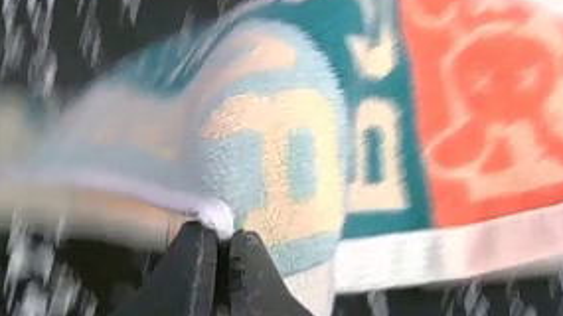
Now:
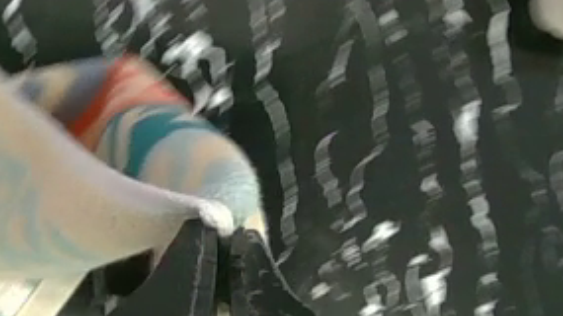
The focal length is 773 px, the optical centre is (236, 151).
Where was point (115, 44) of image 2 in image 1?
out of view
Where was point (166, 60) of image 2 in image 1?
out of view
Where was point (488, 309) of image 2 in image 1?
out of view
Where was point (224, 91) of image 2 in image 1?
out of view
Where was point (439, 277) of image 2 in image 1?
out of view
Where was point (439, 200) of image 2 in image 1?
out of view
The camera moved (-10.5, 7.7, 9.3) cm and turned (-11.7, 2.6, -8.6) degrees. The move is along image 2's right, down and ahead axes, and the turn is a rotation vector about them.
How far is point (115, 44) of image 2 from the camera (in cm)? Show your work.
Same point in image 1: out of view, so can't triangulate
Depth ≈ 38.7 cm
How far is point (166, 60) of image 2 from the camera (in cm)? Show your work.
Same point in image 1: out of view, so can't triangulate
Depth ≈ 39.8 cm
